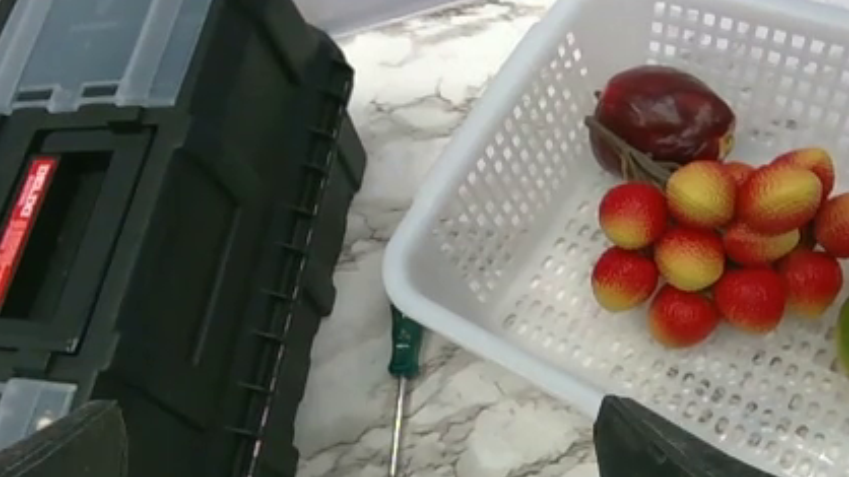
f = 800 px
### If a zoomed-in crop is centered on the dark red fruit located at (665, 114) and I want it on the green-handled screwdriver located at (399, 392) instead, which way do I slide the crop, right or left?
left

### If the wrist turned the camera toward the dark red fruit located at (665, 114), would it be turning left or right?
right

